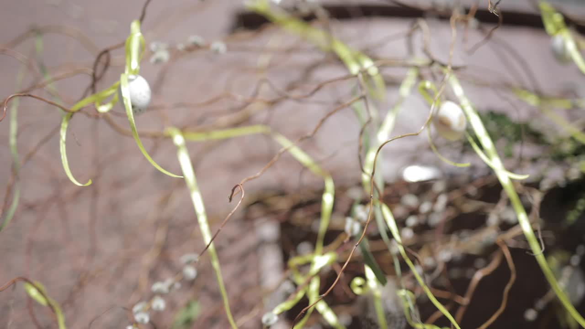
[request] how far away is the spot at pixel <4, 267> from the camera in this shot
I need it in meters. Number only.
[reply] 0.600
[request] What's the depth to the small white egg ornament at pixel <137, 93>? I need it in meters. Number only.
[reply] 0.449
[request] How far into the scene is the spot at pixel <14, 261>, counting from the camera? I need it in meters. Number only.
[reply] 0.606
